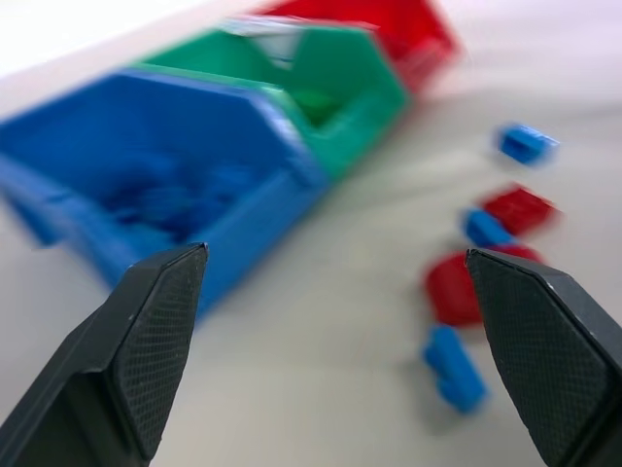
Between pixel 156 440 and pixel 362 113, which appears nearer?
pixel 156 440

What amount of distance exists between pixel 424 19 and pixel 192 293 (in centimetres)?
37.4

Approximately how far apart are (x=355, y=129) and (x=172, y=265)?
0.679 ft

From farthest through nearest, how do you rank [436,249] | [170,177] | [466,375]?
1. [170,177]
2. [436,249]
3. [466,375]

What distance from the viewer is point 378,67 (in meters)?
0.291

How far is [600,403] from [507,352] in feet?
0.074

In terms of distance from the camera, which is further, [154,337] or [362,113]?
[362,113]

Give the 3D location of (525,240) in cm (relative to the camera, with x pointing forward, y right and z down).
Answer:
(21.1, 12.0, 0.3)

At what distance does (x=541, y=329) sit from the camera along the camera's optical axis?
0.231 ft

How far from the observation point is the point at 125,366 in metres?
0.060

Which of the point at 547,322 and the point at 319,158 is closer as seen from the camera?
the point at 547,322

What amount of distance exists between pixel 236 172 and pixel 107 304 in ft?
0.582

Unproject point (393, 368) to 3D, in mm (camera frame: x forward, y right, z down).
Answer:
(166, 36, 58)

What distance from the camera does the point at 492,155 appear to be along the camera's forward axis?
0.912 feet

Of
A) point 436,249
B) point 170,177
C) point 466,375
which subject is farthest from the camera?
point 170,177

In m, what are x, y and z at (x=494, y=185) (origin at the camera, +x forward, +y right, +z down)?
(0.252, 0.122, -0.033)

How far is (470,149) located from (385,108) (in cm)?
7.1

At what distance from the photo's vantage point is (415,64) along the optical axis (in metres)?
0.321

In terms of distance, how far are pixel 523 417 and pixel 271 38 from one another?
1.119ft

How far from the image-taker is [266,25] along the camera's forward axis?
32.9 centimetres

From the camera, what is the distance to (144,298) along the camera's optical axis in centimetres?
6.7

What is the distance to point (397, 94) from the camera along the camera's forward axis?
11.61 inches

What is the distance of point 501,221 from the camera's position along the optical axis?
22.0 cm
